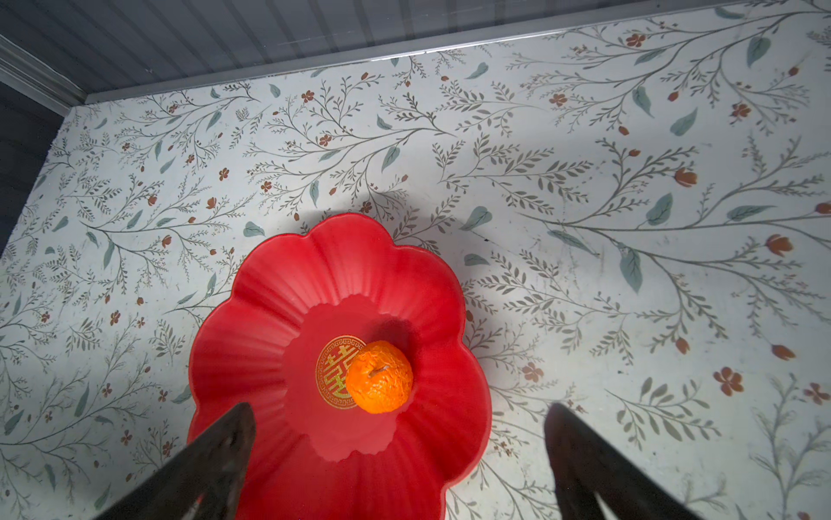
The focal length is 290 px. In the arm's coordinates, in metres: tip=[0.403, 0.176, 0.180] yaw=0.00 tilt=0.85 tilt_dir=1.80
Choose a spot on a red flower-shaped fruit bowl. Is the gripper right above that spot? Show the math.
Red flower-shaped fruit bowl: at (278, 315)
Spot straight below the gripper: (444, 390)
Gap right in the picture ≈ -0.160 m
Gap up in the picture ≈ 0.061 m
Picture right, in the arm's axes = (cos(yaw), sin(yaw)) = (cos(0.00), sin(0.00)) = (1.000, 0.000)
Picture up, in the arm's axes = (-sin(yaw), cos(yaw)) = (0.000, 1.000)
Move = gap right × picture right + gap up × picture up = -0.160 × (1.000, 0.000) + 0.061 × (0.000, 1.000) = (-0.160, 0.061) m
New position = tip + move = (0.403, 0.176) + (-0.160, 0.061) = (0.243, 0.237) m
Length of the move = √((-0.160)² + 0.061²) = 0.171 m
Lined up (within 0.02 m)? 0.171 ≥ 0.02, so no
